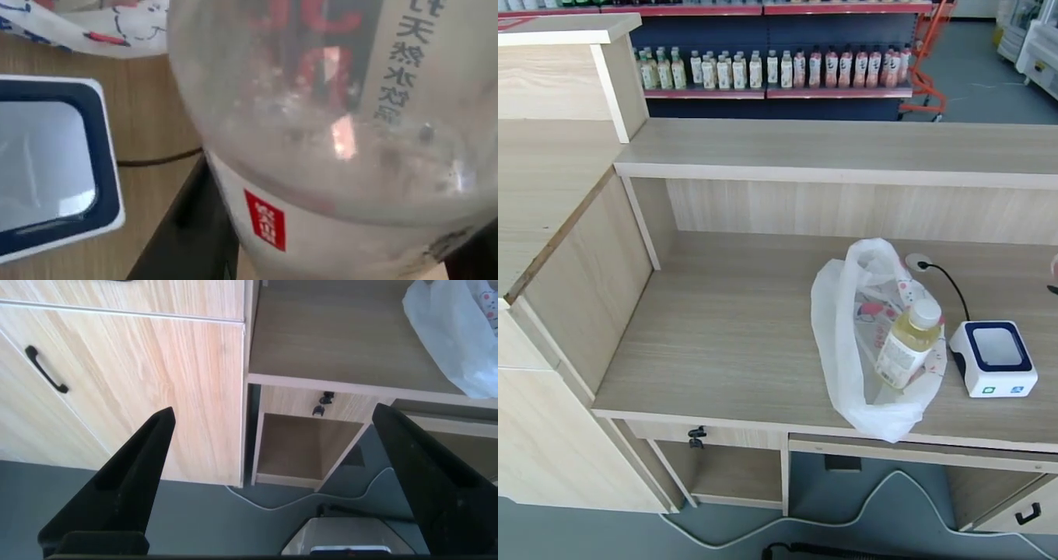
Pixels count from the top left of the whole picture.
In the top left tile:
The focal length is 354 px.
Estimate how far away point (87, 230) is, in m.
0.186
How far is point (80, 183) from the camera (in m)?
0.190
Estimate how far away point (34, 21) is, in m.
0.193
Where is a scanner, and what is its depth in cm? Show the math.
Pixel: (22, 187)
Edge pixels: (37, 77), (37, 252)
Size in the image = 252 - 77 = 175 px
Physical size ≈ 8.8 cm
Depth = focal length × physical size / size in the image = 354 × 8.8 / 175 = 17.8 cm
